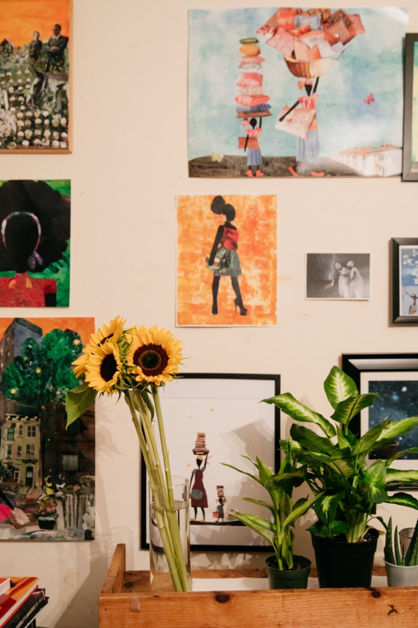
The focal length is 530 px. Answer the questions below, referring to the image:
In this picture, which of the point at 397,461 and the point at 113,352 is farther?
the point at 397,461

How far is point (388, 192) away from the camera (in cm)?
124

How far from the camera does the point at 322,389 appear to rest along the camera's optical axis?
4.04 ft

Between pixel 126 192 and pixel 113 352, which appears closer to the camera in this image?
pixel 113 352

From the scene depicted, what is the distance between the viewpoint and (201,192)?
1238mm

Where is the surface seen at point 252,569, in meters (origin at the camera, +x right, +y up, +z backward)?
(0.10, -0.58, -1.19)

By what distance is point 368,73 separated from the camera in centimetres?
123

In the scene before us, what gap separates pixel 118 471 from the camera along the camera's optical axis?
1.23 meters

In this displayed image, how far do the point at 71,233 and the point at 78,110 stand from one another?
286 mm

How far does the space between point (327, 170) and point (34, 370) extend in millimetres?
823

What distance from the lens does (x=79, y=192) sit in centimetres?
125

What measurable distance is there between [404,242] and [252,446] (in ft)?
1.92

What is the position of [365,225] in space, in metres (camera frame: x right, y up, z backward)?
(0.36, 0.21, -1.24)

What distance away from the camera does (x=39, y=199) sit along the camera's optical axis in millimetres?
1245

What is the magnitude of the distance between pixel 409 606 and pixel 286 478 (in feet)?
0.96

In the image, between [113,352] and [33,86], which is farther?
[33,86]

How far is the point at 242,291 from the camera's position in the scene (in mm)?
1230

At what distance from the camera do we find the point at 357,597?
2.96ft

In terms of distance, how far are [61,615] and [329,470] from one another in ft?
2.41

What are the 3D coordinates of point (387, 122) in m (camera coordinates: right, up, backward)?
(0.41, 0.44, -1.23)

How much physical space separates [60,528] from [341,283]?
34.1 inches
